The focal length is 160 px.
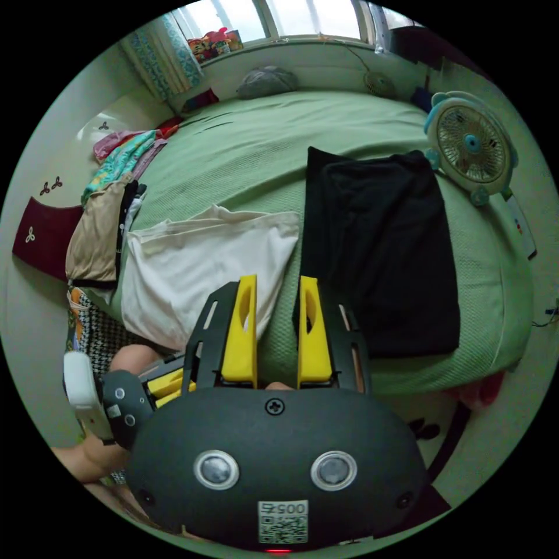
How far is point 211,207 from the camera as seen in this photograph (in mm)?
328

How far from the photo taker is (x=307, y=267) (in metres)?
0.248

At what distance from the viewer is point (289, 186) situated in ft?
1.025

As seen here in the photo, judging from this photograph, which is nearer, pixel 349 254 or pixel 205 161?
pixel 349 254

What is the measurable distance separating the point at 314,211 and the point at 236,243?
0.157 meters

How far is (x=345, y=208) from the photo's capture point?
0.254 m

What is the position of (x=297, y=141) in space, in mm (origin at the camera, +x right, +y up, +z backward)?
(54, 401, -367)

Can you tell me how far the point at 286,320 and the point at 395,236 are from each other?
0.225m

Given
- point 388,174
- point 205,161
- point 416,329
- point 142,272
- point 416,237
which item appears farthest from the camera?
point 205,161

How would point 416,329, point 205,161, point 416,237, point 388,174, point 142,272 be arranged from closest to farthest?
point 416,329 < point 416,237 < point 388,174 < point 142,272 < point 205,161

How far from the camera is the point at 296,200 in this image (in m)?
0.298

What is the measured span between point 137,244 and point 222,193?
11.88 inches

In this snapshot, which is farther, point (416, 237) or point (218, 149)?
point (218, 149)

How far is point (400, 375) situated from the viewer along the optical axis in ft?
0.648

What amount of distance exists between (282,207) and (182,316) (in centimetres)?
28.7

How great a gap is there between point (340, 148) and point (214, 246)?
1.335 ft

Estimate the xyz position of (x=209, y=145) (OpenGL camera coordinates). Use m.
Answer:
(-0.274, 0.535, -0.473)

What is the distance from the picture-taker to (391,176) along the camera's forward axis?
0.250 metres

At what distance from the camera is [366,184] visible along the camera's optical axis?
0.855 ft

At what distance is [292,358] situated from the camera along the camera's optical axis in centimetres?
23.4

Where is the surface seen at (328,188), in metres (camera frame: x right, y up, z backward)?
(0.090, 0.169, -0.264)

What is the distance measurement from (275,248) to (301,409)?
0.250m
